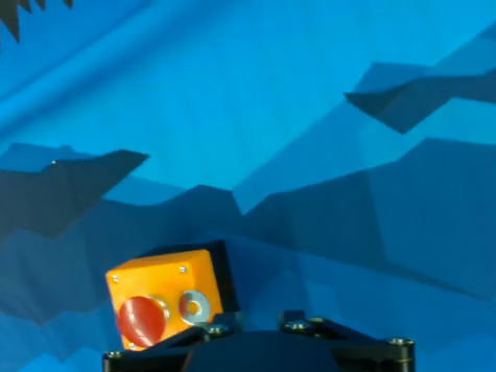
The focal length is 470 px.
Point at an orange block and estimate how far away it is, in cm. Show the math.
Position in the image: (162, 286)
Edges: (115, 310), (216, 284)
Apparent size = sqrt((216 - 115)^2 + (310 - 284)^2) = 104 px
Actual size ≈ 7.9 cm
Depth = focal length * actual size / apparent size = 470 * 7.9 / 104 = 35.7 cm
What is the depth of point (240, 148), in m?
0.39
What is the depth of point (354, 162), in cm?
36.2
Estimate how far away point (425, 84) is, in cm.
33.4
